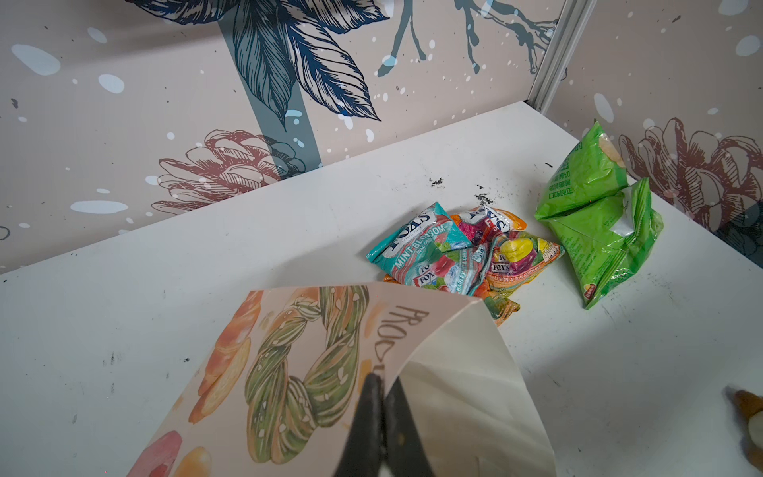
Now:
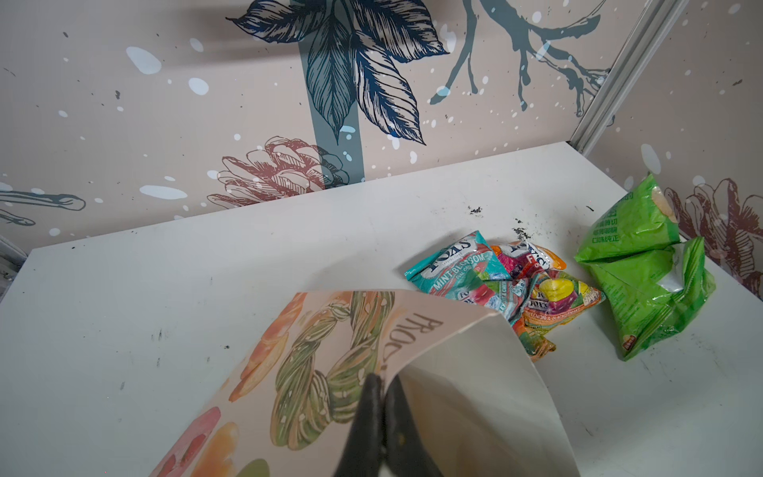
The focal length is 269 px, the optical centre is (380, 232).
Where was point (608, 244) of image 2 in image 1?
[564, 198]
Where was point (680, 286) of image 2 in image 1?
[631, 229]
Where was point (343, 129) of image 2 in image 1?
[289, 113]
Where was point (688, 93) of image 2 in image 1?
[632, 36]
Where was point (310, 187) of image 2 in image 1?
[264, 181]
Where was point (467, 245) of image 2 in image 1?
[427, 218]
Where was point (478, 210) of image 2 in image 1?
[440, 181]
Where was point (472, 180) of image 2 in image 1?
[432, 152]
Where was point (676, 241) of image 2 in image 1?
[624, 185]
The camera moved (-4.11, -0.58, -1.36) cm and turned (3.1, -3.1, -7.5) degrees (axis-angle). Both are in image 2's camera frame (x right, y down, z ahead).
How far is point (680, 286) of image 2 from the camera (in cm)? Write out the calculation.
Match in image 1: (631, 229)
Lens distortion: small
With the camera's turn undone = (631, 229) rotated by (-3.1, 3.1, 7.5) degrees = (658, 280)
Disparity in x = 658 - 680 = -22 px
Pixels from centre = 658 - 380 = 278 px
Depth = (focal length × move right - pixels from centre × move ahead) / disparity = (269 × (-4.11) - 278 × (-1.36)) / (-22) = (-1105.59 - (-378.08)) / (-22) = -727.51 / (-22) = 33.1 cm
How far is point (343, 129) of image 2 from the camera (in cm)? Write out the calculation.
Match in image 1: (289, 113)
Lens distortion: small, but non-square pixels can throw off triangulation
Depth ≈ 50.4 cm
